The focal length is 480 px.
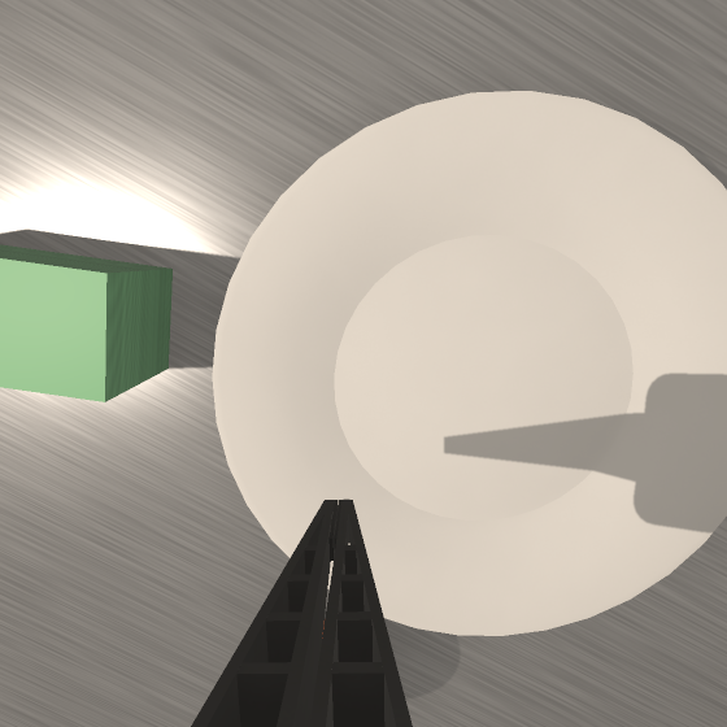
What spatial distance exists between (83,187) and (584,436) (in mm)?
214

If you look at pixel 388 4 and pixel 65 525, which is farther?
pixel 65 525

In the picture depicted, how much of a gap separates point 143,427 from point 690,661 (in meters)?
0.259

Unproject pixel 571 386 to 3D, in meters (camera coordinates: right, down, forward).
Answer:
(0.080, 0.009, 0.186)

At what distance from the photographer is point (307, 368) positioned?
18.4 cm

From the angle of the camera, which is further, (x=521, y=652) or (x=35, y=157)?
(x=521, y=652)

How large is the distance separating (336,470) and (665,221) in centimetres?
14.7

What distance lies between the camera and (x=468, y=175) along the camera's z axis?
163 millimetres

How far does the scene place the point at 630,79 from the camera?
6.51 inches

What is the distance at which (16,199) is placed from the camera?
7.22 inches

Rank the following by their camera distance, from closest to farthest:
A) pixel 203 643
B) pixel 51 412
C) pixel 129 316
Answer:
pixel 129 316
pixel 51 412
pixel 203 643

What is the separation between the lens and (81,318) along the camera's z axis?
0.146 metres

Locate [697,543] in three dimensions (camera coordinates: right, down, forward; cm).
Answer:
(12.6, 6.8, 18.2)

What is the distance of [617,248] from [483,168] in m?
0.055

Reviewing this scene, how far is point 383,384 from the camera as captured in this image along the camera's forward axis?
18.9 centimetres

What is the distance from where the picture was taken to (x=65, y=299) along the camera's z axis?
0.474 ft

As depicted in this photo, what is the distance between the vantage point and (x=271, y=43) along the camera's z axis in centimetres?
16.8
